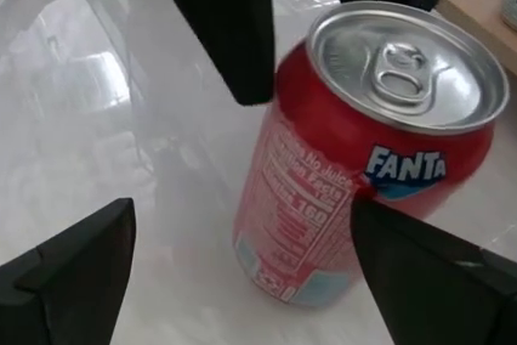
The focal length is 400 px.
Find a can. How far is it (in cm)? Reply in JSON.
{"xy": [391, 86], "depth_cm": 10.5}
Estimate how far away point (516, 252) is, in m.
0.221
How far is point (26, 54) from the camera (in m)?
0.286
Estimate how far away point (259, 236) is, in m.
0.157
